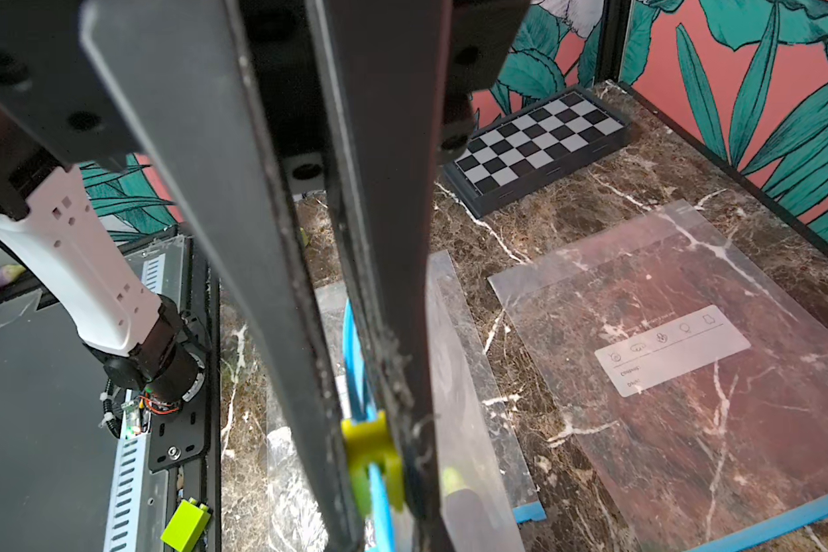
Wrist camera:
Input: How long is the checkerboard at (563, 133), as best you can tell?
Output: It comes to about 9.7 inches.
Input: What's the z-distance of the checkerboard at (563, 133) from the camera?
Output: It's 25.2 inches away.
